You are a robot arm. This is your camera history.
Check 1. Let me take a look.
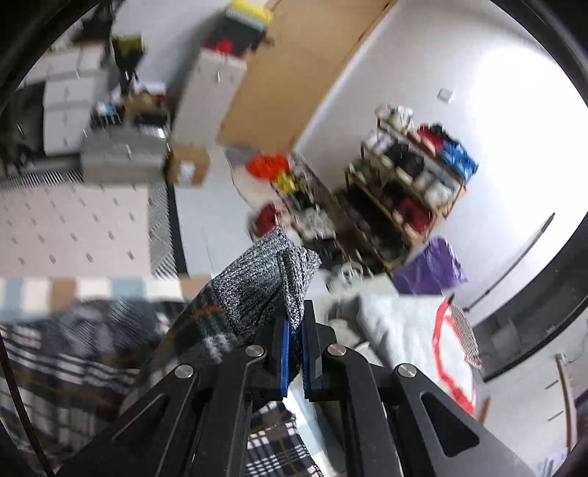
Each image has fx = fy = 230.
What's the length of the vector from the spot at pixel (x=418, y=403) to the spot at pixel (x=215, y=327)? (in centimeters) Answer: 10.6 centimetres
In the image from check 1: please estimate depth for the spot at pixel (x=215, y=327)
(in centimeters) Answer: 11.8 centimetres
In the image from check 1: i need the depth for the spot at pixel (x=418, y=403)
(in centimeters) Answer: 4.7 centimetres
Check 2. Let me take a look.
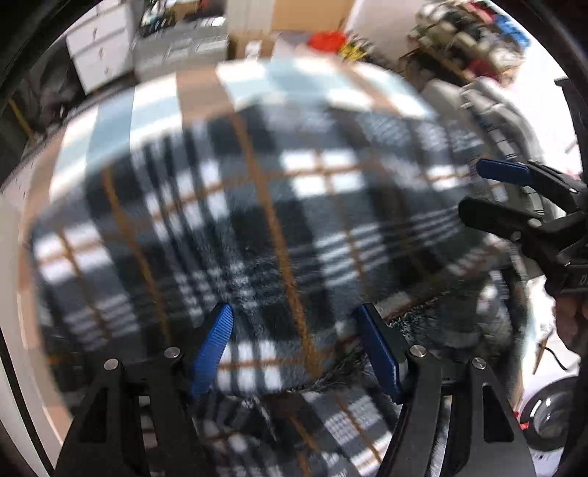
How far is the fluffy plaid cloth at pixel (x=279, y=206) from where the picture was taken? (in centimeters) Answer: 10.5 centimetres
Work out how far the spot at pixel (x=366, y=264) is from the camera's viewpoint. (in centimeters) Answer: 11.6 centimetres
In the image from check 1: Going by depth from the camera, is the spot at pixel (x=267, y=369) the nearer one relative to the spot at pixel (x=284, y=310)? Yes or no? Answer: yes
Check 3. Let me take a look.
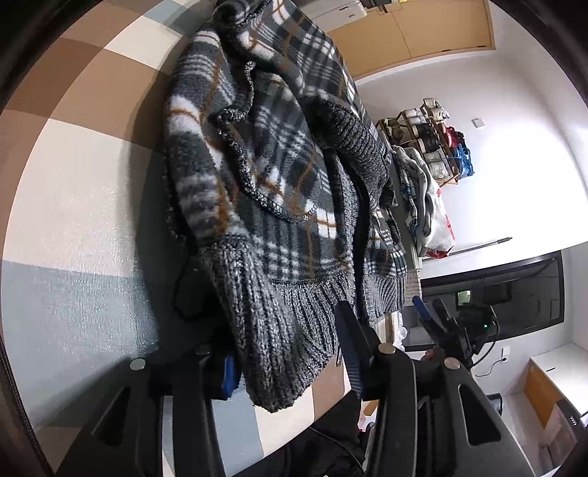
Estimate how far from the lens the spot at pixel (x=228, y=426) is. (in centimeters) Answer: 9.5 centimetres
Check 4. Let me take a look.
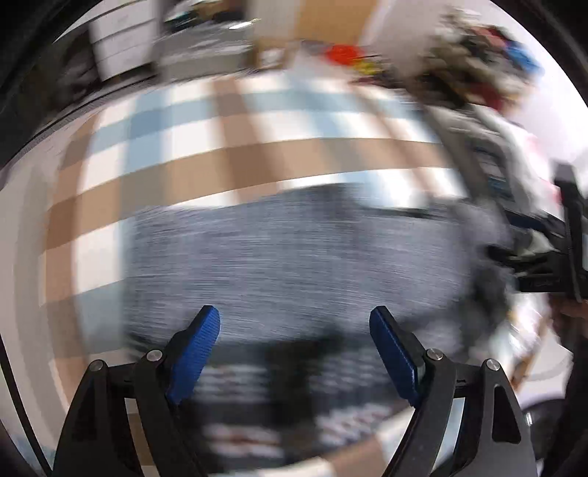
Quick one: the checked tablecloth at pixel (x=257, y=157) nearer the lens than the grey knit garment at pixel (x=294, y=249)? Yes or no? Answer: no
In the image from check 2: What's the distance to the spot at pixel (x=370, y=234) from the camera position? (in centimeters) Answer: 11.7 centimetres
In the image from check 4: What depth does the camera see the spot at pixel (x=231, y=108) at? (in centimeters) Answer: 23.3 centimetres
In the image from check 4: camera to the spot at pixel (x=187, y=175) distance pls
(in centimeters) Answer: 19.0 centimetres
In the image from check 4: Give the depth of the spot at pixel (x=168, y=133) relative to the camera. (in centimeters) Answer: 20.3 centimetres
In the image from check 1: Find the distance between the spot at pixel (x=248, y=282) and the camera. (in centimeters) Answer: 12.1 centimetres
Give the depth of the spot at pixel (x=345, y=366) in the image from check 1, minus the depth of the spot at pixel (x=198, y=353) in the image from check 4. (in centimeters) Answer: -2.2 centimetres
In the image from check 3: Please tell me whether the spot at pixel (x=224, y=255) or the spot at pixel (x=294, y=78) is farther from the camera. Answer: the spot at pixel (x=294, y=78)
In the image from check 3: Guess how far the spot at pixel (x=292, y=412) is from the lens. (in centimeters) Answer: 14.0 centimetres
